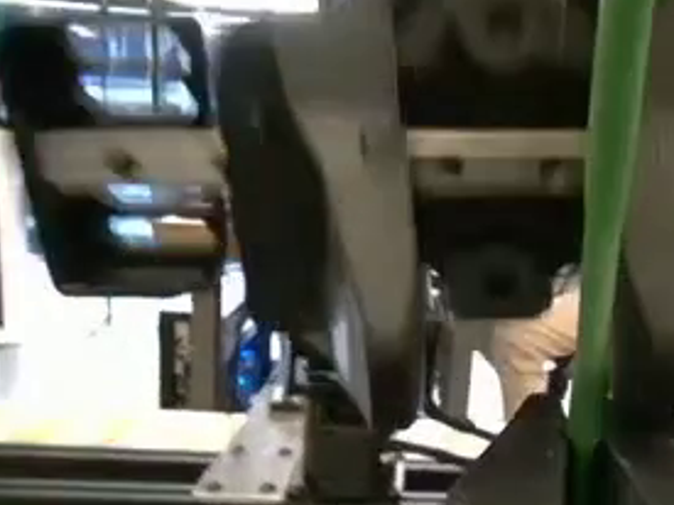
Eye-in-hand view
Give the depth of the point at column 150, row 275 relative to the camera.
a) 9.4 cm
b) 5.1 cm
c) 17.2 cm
c
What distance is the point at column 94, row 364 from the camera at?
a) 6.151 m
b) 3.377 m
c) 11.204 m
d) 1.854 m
b
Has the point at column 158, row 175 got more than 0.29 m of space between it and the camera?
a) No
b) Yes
a
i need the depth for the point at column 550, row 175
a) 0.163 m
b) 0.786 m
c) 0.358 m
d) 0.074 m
a
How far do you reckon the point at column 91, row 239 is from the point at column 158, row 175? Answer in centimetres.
1.8 cm
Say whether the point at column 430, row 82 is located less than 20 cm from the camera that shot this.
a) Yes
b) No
a
